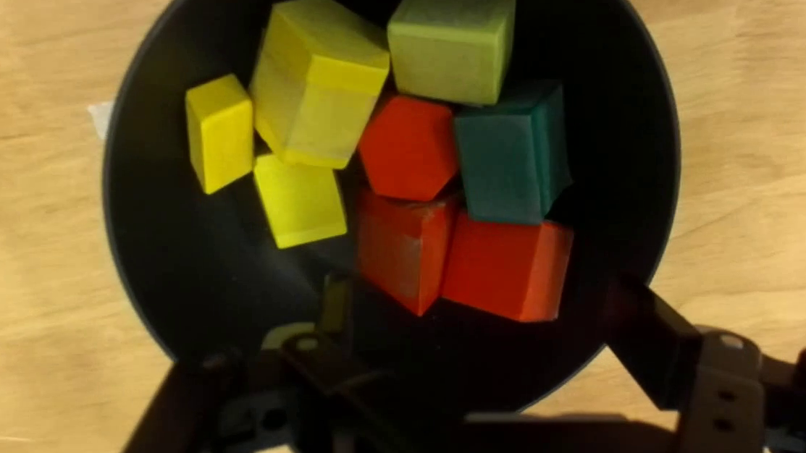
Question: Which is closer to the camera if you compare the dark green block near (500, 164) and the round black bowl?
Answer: The dark green block.

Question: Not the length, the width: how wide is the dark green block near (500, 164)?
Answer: 3.8cm.

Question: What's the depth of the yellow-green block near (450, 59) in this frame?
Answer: 16.0cm.

